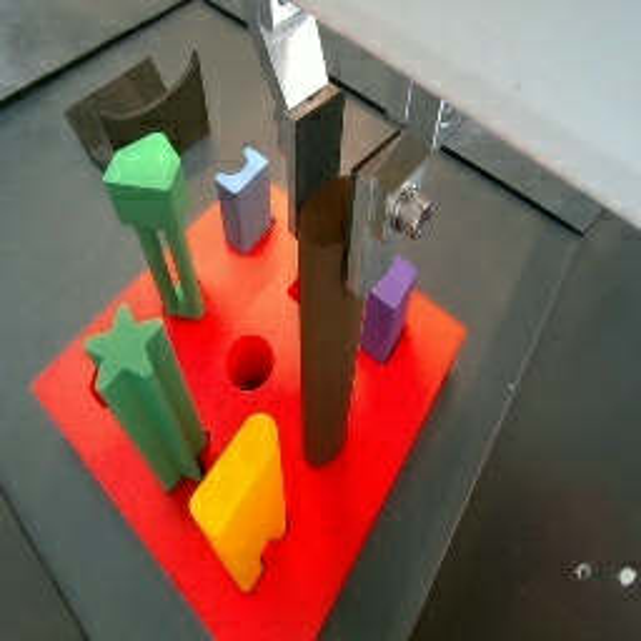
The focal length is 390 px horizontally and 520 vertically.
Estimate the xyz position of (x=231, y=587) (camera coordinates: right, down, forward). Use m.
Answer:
(-0.047, 0.113, 0.222)

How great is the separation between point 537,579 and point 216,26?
660mm

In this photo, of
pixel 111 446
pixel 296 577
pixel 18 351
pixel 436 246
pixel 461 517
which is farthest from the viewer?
pixel 436 246

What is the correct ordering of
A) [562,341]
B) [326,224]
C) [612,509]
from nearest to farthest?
[326,224] → [612,509] → [562,341]

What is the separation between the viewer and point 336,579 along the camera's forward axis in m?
0.23

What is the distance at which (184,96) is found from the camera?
437 mm

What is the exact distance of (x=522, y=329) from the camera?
0.36 m

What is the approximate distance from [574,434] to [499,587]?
0.269 ft

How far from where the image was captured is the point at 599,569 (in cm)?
16.5

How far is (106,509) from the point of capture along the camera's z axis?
0.29 m

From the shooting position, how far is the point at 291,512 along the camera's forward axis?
0.24 meters

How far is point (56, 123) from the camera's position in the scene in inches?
19.31

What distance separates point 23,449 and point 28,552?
0.222 feet

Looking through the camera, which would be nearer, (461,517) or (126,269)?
(461,517)

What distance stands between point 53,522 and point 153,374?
0.19 meters

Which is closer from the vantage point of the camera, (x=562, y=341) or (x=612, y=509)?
(x=612, y=509)

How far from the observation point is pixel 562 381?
278 mm

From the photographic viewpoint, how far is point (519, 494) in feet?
0.81

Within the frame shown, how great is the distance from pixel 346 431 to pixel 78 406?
0.604ft

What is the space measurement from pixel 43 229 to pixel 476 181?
48.1cm

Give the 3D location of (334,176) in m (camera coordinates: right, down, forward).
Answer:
(0.008, -0.042, 0.149)

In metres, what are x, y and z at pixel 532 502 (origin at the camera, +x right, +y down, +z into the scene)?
(0.130, 0.080, 0.230)

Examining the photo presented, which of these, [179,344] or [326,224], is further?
[179,344]
